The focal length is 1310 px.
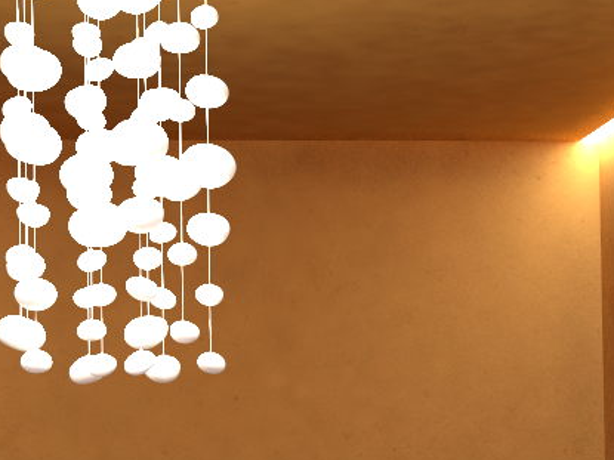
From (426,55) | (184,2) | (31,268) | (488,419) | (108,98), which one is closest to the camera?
(31,268)

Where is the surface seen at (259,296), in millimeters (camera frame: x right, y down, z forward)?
(-302, 428, 8414)

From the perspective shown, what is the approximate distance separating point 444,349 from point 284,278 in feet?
3.71

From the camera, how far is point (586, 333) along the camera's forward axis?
8513 millimetres

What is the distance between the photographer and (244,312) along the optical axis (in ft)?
27.6

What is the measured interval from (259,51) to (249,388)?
281 centimetres

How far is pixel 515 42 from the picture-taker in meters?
6.09

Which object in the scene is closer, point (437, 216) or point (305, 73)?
point (305, 73)

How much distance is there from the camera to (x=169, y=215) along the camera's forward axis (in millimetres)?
8438

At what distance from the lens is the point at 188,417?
27.2ft

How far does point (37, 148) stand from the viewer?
3.40 meters

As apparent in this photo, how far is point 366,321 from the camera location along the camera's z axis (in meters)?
8.44

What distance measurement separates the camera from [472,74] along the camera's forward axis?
673 cm

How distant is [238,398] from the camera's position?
8.33 meters

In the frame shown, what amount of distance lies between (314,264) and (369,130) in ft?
3.04

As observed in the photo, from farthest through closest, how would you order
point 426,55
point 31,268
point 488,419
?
1. point 488,419
2. point 426,55
3. point 31,268

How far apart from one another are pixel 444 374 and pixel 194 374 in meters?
1.61

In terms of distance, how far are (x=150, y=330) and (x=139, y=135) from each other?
59 cm

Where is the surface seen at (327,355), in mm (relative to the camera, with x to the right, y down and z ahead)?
(133, 808, 8398)

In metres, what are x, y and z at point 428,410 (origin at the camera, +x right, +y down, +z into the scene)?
(0.78, 1.17, 8.40)

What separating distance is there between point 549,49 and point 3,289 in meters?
3.90

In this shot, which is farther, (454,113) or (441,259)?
(441,259)

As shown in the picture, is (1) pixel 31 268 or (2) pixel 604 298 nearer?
(1) pixel 31 268
